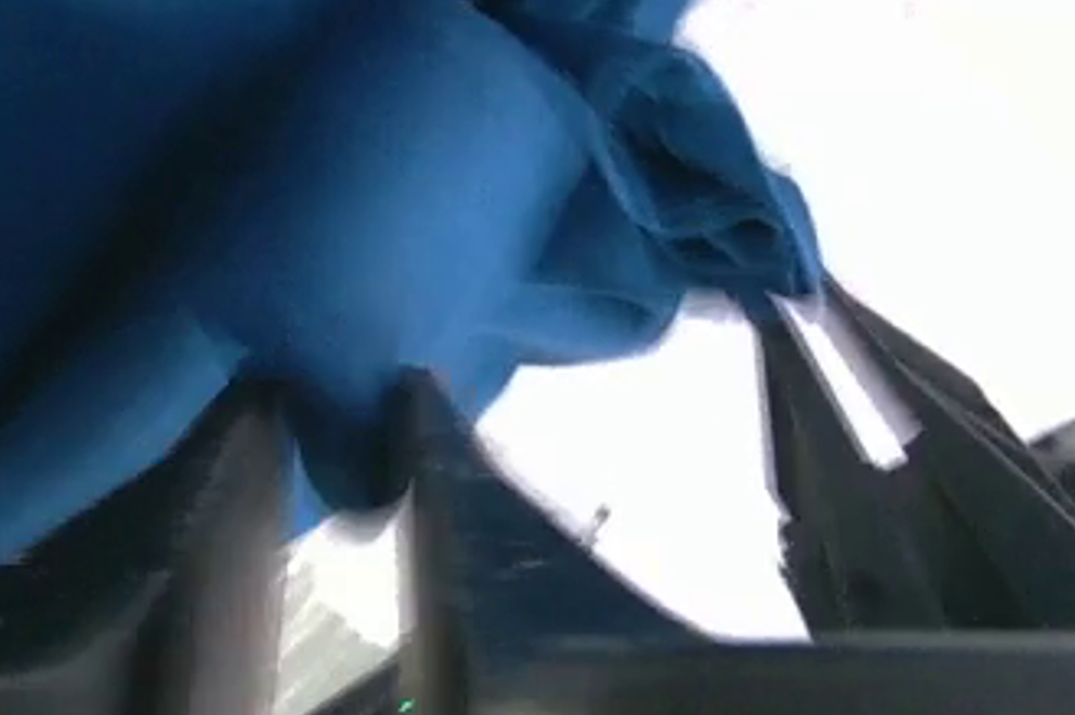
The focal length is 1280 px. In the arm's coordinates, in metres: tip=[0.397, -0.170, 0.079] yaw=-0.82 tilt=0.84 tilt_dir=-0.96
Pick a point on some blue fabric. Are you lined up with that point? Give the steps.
Blue fabric: pixel (119, 132)
Where the gripper would land if it went straight down: (18, 110)
Offset right in the image ≈ 0.013 m
Offset up in the image ≈ -0.017 m
Image right, in the arm's axes = (cos(yaw), sin(yaw)) = (cos(-0.82), sin(-0.82)) = (0.682, -0.731)
Image up, in the arm's axes = (-sin(yaw), cos(yaw)) = (0.731, 0.682)
Move = offset right × image right + offset up × image up = 0.013 × (0.682, -0.731) + (-0.017) × (0.731, 0.682) = (-0.004, -0.021) m
New position = tip + move = (0.397, -0.170) + (-0.004, -0.021) = (0.393, -0.191) m
Length of the move = √((-0.004)² + (-0.021)²) = 0.021 m
Lined up (within 0.02 m)? 0.021 ≥ 0.02, so no
